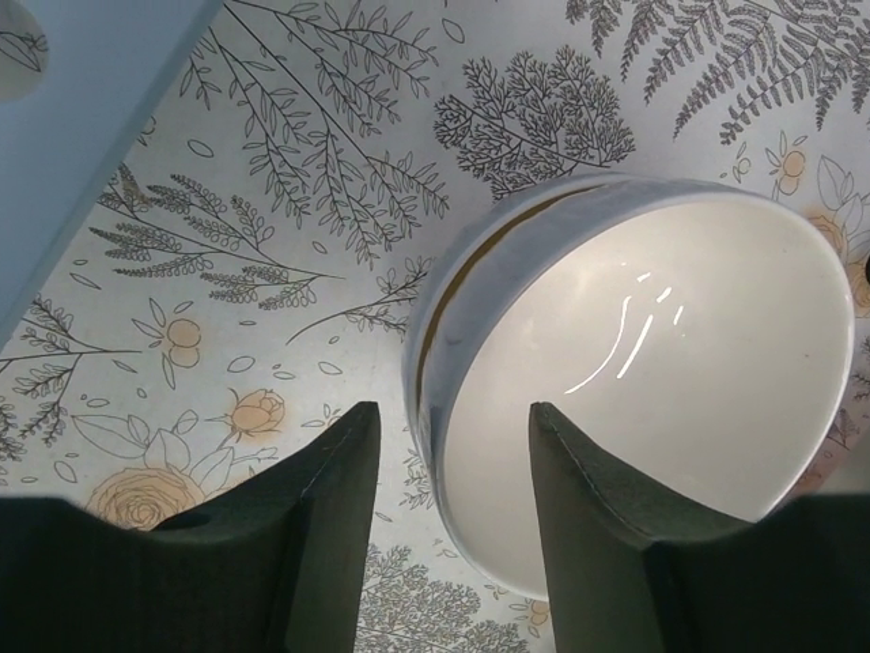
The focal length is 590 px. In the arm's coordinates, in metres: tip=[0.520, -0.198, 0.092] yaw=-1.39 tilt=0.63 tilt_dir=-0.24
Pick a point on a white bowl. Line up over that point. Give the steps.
White bowl: at (638, 299)
Where the gripper would land: (403, 324)
Offset right in the picture ~ 0.070 m
Offset up in the picture ~ 0.016 m
Picture right, in the arm's axes = (cos(yaw), sin(yaw)) = (cos(-1.39), sin(-1.39)) = (0.180, -0.984)
Picture up, in the arm's axes = (-sin(yaw), cos(yaw)) = (0.984, 0.180)
Move = offset right * picture right + offset up * picture up = 0.070 * (0.180, -0.984) + 0.016 * (0.984, 0.180) = (0.028, -0.066) m
Target = tip + move = (0.520, -0.198) + (0.028, -0.066) = (0.548, -0.264) m
Distance to move = sqrt(0.028**2 + (-0.066)**2) = 0.072 m
Already lined up (within 0.02 m)? 0.072 >= 0.02, so no
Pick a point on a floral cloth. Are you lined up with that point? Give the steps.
Floral cloth: at (356, 116)
Where the gripper would land: (403, 324)
Offset right in the picture ~ -0.014 m
Offset up in the picture ~ 0.073 m
Picture right, in the arm's axes = (cos(yaw), sin(yaw)) = (cos(-1.39), sin(-1.39)) = (0.180, -0.984)
Picture up, in the arm's axes = (-sin(yaw), cos(yaw)) = (0.984, 0.180)
Move = offset right * picture right + offset up * picture up = -0.014 * (0.180, -0.984) + 0.073 * (0.984, 0.180) = (0.069, 0.027) m
Target = tip + move = (0.520, -0.198) + (0.069, 0.027) = (0.589, -0.171) m
Distance to move = sqrt(0.069**2 + 0.027**2) = 0.074 m
Lined up (within 0.02 m)? 0.074 >= 0.02, so no
